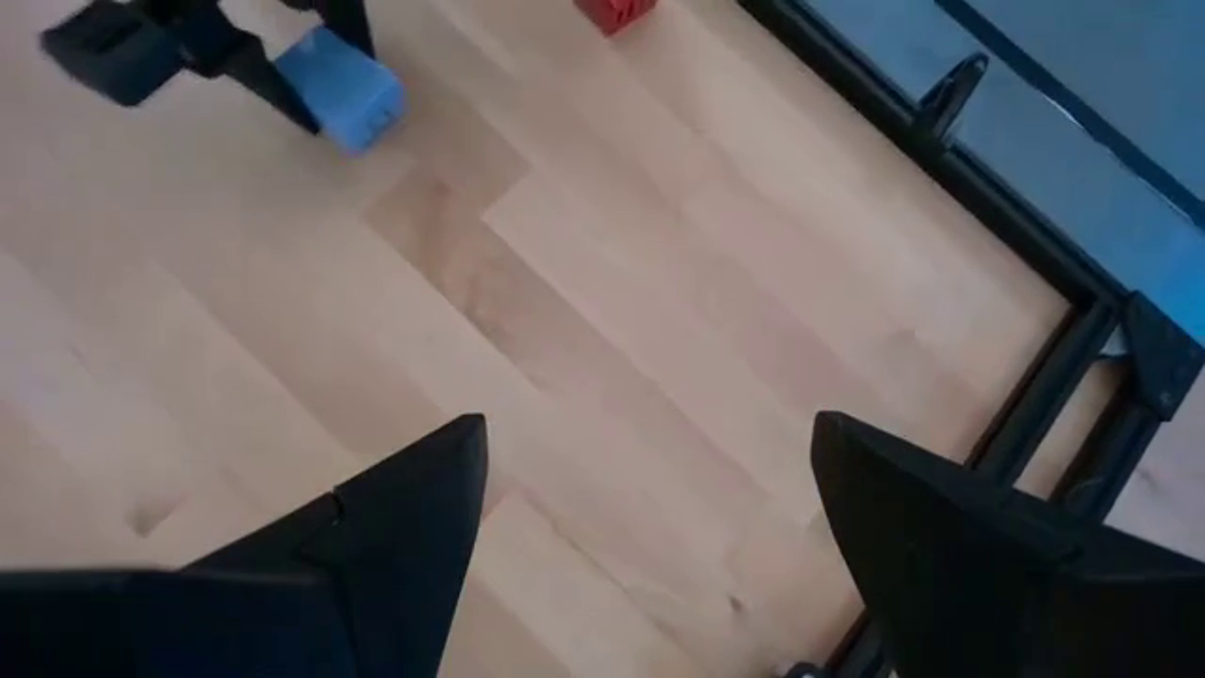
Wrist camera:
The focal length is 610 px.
How wide is the light blue rectangular block, so I know how far to open the claw in cm? Answer: 4.4
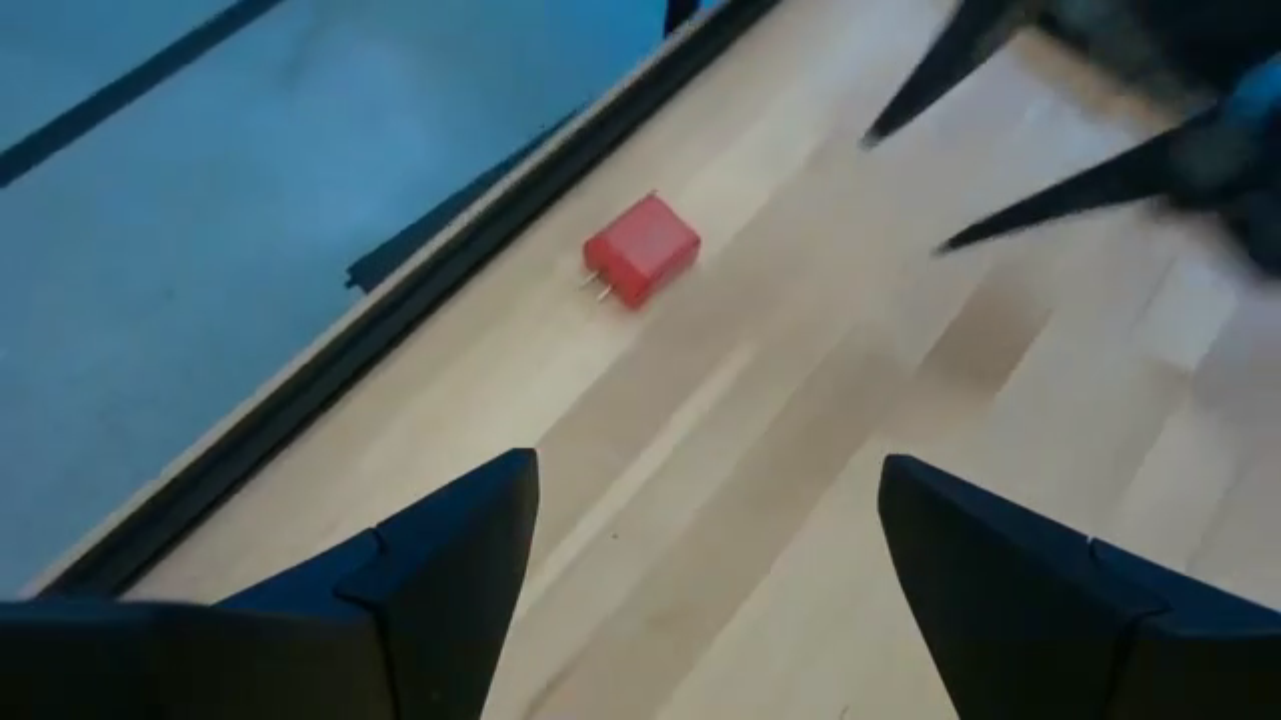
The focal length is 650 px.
How wide is the red block, so I know how far to open the claw in cm? Answer: 5.9
